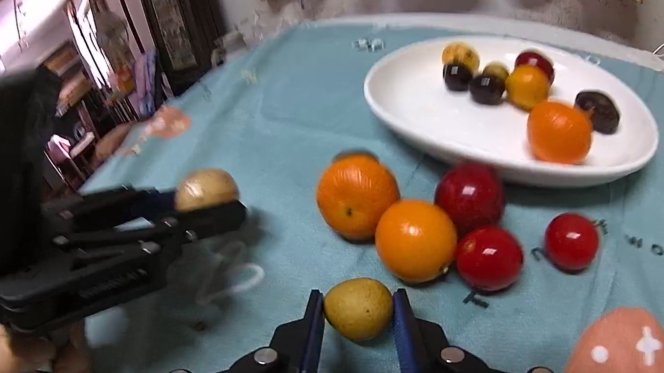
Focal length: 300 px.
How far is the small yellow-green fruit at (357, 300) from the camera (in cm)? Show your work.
Physical span ≈ 2.6 cm
Endpoints: (354, 278), (364, 342)
Span in the image = sqrt((364 - 354)^2 + (342 - 278)^2) = 65 px
Depth = focal length * physical span / span in the image = 300 * 2.6 / 65 = 12.0 cm
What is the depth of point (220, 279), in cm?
17.3
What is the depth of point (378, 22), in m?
0.519
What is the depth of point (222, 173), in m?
0.169
